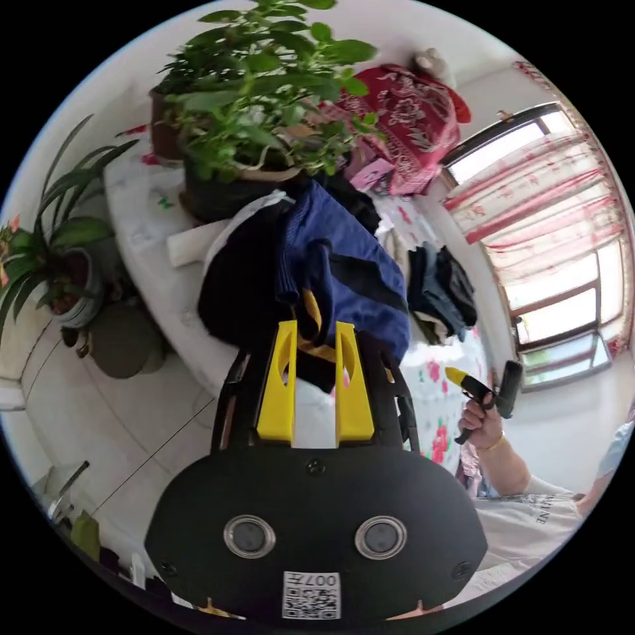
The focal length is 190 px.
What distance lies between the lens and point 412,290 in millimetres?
679
